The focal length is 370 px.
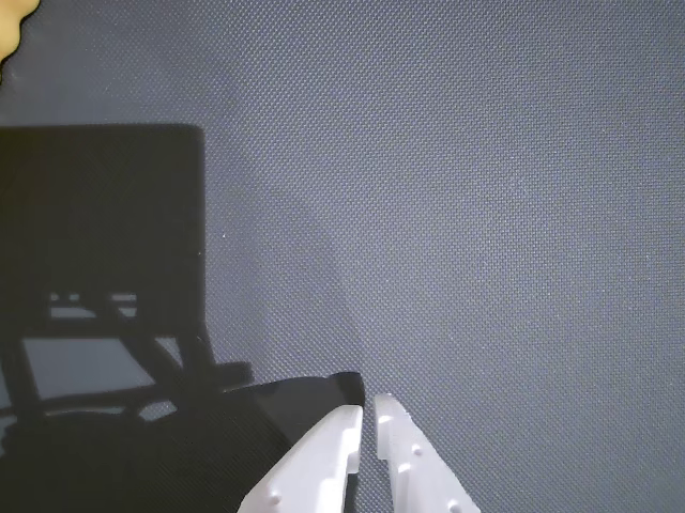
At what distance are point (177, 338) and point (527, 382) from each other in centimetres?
10.7

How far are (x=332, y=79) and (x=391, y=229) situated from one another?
4.8 centimetres

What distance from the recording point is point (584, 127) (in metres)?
0.112

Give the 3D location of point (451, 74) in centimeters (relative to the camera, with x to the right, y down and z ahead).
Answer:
(4.1, -6.2, 11.1)

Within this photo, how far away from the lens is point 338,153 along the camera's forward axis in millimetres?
111

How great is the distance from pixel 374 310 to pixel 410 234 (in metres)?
0.025

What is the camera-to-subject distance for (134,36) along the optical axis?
0.362ft

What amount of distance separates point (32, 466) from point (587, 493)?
0.170 m

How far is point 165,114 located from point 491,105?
97 millimetres

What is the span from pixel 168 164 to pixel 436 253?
3.33 inches

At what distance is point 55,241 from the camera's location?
0.364ft

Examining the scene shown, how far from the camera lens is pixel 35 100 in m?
0.111

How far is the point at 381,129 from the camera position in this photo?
0.365 ft

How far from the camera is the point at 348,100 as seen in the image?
0.364 ft

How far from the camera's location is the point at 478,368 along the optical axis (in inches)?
4.44

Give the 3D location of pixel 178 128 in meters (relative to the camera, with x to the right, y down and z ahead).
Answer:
(-0.040, -0.045, 0.111)

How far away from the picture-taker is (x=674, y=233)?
11.2cm

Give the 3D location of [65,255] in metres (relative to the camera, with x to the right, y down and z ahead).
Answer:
(-0.073, -0.007, 0.111)
